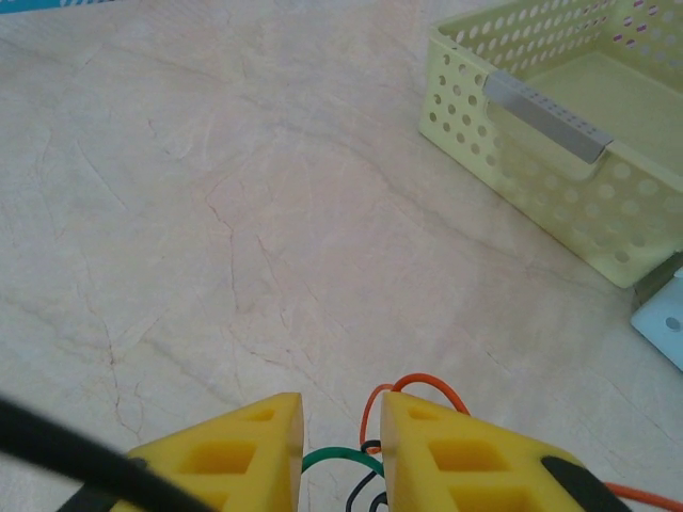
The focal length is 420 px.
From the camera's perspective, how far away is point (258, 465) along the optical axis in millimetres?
63

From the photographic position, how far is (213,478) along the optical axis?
60 mm

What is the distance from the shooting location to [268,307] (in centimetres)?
23.6

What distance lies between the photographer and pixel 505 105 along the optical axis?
9.70 inches

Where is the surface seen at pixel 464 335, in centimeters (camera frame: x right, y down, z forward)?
(7.2, 4.4, 23.4)

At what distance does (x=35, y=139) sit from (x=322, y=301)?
0.826ft

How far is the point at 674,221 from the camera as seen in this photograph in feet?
0.691

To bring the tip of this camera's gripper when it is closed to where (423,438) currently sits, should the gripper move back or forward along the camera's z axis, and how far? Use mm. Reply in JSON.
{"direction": "back", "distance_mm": 23}

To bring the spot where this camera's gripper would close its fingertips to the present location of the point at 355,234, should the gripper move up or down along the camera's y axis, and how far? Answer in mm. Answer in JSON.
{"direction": "up", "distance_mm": 50}

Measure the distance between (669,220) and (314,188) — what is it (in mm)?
207

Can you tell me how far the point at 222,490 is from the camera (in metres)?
0.058

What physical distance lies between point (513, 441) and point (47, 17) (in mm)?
546

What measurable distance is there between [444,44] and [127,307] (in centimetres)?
25.1

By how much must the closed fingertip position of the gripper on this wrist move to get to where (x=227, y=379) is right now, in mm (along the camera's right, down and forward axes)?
(-56, 26, 117)

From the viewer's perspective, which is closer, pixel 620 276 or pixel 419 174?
pixel 620 276

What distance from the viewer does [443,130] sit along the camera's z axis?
317mm

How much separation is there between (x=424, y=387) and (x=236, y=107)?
0.267 m

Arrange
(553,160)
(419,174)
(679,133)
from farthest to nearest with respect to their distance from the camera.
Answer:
(679,133)
(419,174)
(553,160)

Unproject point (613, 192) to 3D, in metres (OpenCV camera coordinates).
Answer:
(0.153, -0.036, 0.230)

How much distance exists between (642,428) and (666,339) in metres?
0.050

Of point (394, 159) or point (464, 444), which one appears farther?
point (394, 159)

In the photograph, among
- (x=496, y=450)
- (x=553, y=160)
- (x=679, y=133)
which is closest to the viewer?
(x=496, y=450)

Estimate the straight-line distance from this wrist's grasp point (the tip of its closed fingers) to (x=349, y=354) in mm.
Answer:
131

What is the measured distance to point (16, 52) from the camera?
0.376m

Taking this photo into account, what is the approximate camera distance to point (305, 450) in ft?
0.631

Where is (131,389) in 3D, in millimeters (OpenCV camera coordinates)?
(-100, 65, 203)

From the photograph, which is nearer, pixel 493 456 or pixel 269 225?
pixel 493 456
